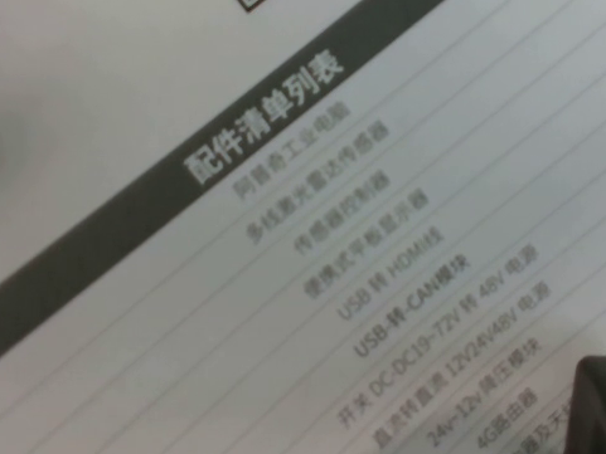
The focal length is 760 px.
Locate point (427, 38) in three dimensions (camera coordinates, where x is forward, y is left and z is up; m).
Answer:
(0.120, -0.020, 0.030)

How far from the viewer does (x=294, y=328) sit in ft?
0.380

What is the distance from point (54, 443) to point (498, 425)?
67mm

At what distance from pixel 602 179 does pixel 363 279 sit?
0.044 meters

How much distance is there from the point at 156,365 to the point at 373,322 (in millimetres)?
33

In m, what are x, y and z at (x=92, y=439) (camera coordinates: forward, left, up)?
(0.111, 0.030, -0.031)

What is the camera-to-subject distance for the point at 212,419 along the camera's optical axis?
114 millimetres

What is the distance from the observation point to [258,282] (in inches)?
4.53

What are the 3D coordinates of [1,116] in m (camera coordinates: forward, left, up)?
(0.110, 0.043, 0.016)

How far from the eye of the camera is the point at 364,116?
118 millimetres

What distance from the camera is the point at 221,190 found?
0.375ft

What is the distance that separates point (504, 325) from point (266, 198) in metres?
0.043

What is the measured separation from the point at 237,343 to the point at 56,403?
0.027 m

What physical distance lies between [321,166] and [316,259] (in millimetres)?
14

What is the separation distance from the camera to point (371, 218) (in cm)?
11.8

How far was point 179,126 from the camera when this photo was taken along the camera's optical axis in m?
0.114

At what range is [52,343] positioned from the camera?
0.363 feet

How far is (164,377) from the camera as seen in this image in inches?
4.44
